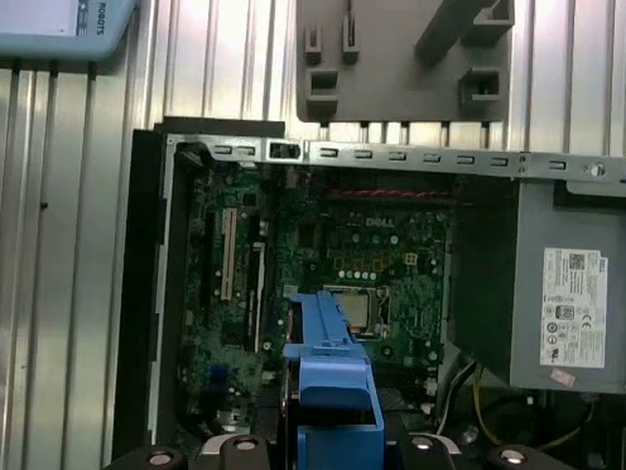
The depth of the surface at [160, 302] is 32.5 centimetres.
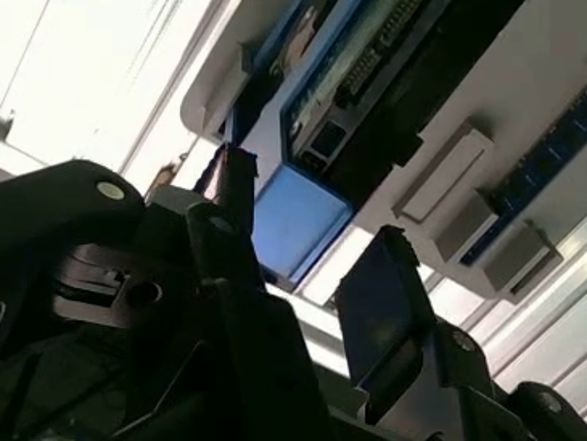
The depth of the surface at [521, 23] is 28.8 centimetres.
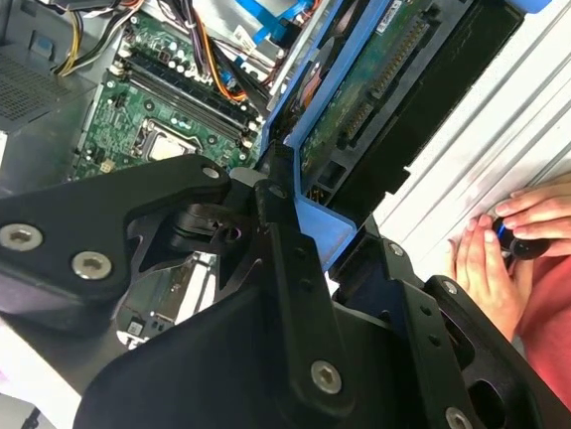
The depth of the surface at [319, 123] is 14.7 centimetres.
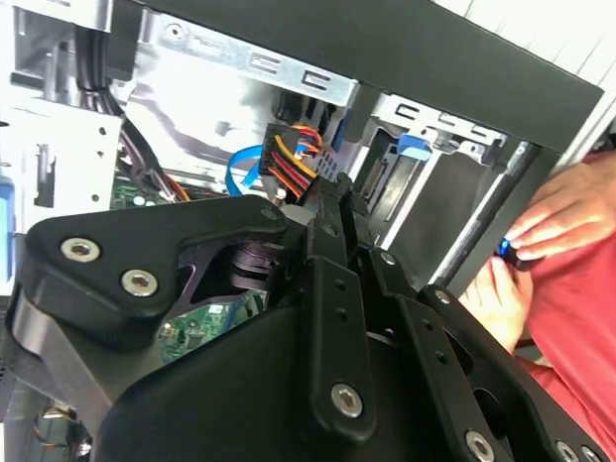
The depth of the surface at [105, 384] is 6.4 centimetres.
